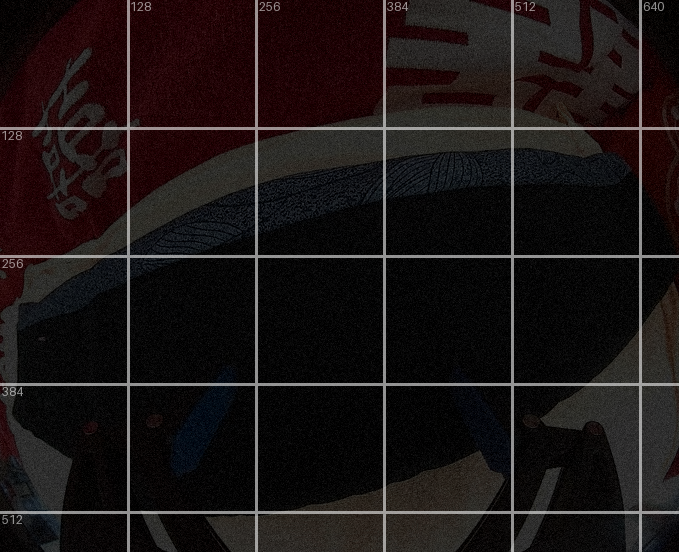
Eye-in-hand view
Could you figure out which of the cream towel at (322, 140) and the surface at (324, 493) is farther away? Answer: cream towel at (322, 140)
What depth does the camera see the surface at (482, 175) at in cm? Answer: 14.4
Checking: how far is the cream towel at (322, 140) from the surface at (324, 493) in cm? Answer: 21.3
